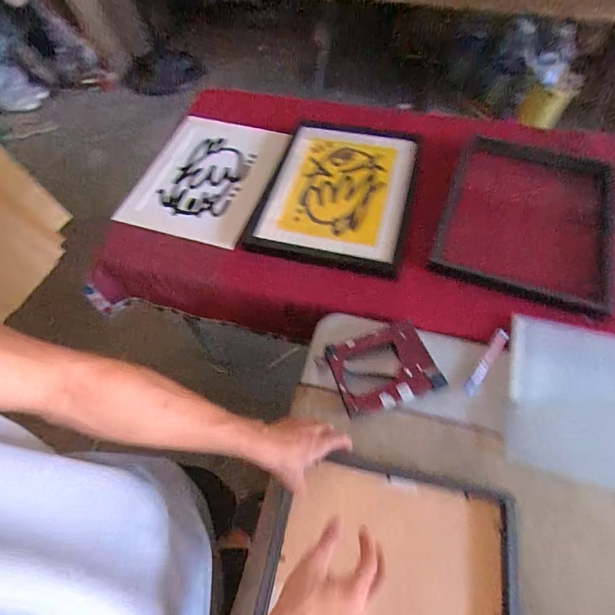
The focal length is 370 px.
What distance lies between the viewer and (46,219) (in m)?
1.747

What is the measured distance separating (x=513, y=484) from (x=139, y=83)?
2.829 m

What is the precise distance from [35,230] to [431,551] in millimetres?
1989

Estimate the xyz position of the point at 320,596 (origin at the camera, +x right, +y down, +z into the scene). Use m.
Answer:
(0.013, 0.269, 0.345)

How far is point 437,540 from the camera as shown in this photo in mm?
511

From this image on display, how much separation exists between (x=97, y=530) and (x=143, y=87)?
2782 mm

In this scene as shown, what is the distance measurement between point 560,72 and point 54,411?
2.237 meters

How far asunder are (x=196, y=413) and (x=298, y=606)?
206mm

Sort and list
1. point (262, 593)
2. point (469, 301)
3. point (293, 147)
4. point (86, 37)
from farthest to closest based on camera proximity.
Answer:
1. point (86, 37)
2. point (293, 147)
3. point (469, 301)
4. point (262, 593)

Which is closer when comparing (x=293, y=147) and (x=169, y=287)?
(x=169, y=287)

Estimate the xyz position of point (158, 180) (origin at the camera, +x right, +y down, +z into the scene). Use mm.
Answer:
(-350, -297, 868)

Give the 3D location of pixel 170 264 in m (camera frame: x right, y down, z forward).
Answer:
(-0.290, -0.092, 0.789)

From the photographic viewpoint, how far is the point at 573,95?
6.087ft

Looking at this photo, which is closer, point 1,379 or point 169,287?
point 1,379

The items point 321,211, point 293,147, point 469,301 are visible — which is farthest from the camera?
point 293,147

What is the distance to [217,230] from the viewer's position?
781 millimetres

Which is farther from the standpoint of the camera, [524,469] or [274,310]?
[274,310]

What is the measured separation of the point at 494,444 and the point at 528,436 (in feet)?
0.177

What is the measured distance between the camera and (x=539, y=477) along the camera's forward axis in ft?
1.743

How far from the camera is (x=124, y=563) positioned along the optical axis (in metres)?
0.305

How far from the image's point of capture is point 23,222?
1.662m

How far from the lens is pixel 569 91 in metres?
1.824

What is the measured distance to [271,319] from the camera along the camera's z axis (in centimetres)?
81.0
